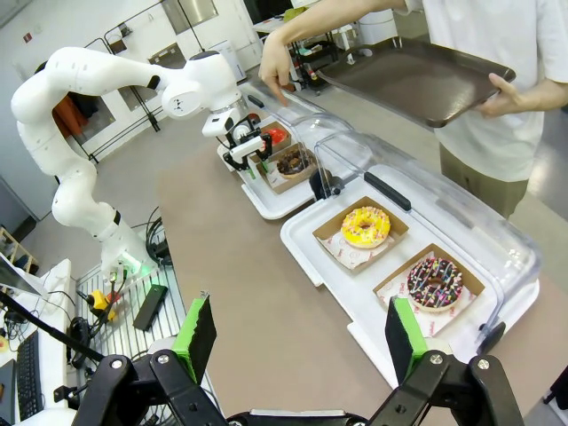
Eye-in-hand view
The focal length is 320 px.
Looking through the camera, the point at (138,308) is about 0.901 m away.
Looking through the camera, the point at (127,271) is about 0.965 m away.
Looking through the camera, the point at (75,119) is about 3.356 m away.
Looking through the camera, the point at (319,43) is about 3.053 m away.
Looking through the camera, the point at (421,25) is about 3.640 m away.
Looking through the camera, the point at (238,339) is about 0.568 m away.
